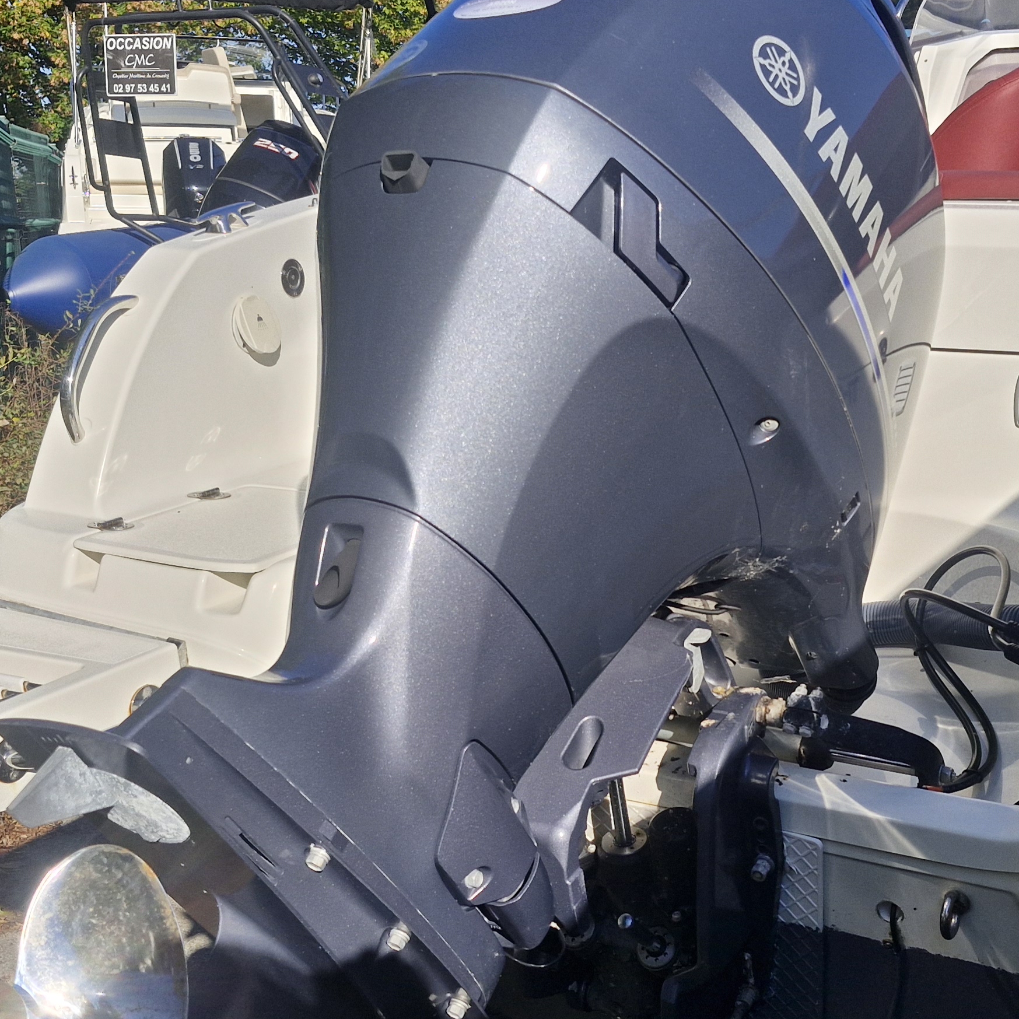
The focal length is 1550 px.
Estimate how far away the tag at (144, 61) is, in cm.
780.0
